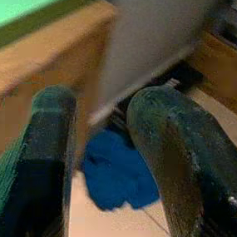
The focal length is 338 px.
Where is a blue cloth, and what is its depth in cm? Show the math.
Location: (118, 171)
Edge pixels: (95, 135), (131, 207)
Size in pixels = √((131 − 95)² + (207 − 135)²) = 80 px
Real size ≈ 19.4 cm
Distance from the camera = focal length × real size / size in pixels = 338 × 19.4 / 80 = 82.0 cm
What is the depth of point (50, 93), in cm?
9.8
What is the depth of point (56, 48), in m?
0.399
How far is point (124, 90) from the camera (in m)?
0.875
